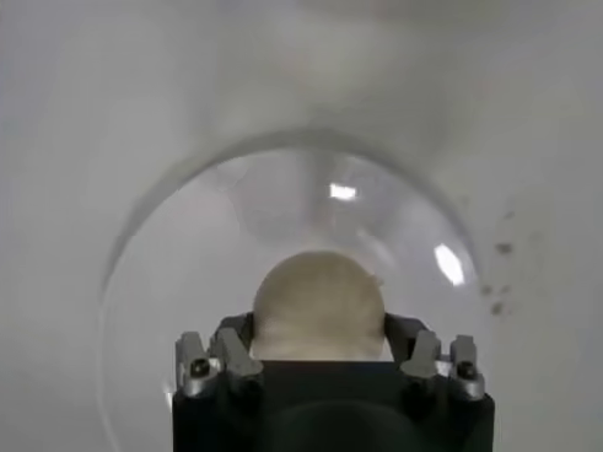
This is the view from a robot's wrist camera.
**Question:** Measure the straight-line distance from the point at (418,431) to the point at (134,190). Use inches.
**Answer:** 11.0 in

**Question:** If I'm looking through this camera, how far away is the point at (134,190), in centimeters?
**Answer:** 32.5 cm

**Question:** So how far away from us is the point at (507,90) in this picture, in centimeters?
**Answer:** 36.7 cm

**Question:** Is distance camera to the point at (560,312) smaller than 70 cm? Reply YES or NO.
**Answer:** YES

